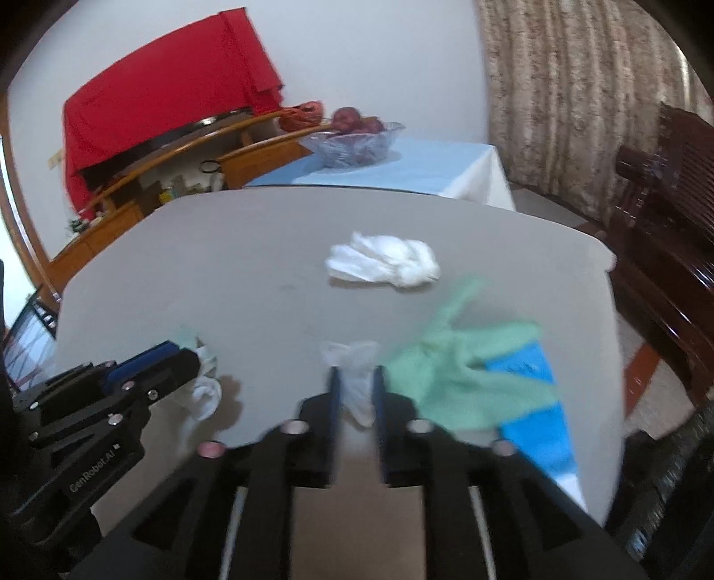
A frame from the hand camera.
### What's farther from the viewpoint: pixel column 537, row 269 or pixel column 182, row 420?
Pixel column 537, row 269

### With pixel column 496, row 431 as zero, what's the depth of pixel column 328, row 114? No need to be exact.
132 centimetres

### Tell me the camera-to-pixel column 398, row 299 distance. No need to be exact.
24 centimetres

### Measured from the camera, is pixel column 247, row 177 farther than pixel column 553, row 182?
No

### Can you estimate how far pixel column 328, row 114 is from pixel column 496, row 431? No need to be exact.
187 centimetres

